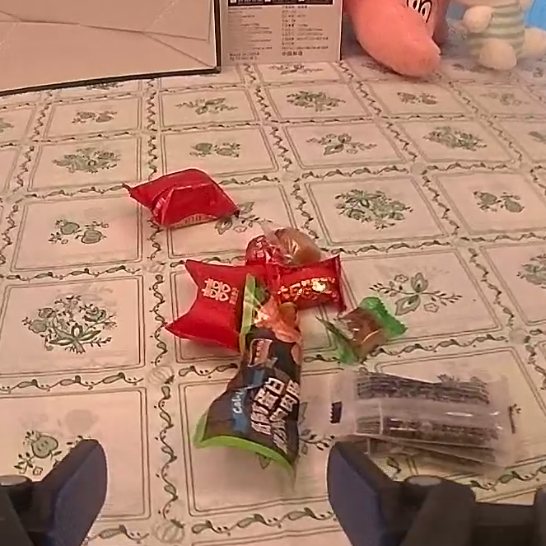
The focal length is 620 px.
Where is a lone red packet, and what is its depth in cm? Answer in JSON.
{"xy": [182, 197], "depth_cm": 39.3}
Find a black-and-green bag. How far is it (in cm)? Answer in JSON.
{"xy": [256, 397], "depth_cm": 27.3}
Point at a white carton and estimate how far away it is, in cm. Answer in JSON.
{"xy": [81, 22], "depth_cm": 55.2}
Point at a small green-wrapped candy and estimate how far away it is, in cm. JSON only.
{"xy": [367, 327], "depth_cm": 31.7}
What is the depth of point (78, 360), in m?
0.323
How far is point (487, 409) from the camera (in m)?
0.264
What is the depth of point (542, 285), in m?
0.355
